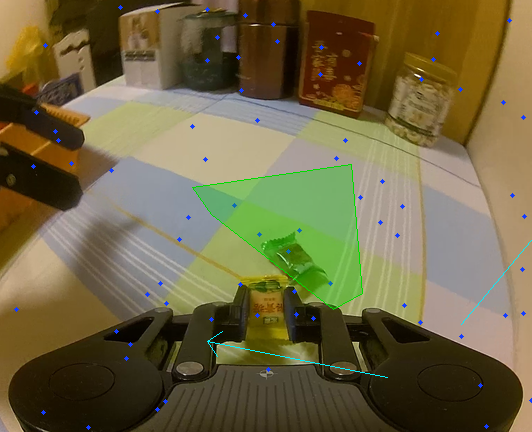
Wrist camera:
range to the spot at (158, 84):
461 millimeters.
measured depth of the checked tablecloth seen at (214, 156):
281 millimeters.
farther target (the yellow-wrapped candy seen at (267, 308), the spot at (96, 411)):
The yellow-wrapped candy seen at (267, 308).
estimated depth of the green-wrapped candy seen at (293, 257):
175 millimeters.
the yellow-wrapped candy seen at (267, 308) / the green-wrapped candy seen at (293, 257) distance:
52 millimeters.
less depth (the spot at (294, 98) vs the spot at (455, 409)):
The spot at (455, 409).
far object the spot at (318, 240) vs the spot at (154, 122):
The spot at (154, 122).
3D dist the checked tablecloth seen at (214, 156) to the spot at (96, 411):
270 millimeters.
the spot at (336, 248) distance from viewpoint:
197 millimeters.
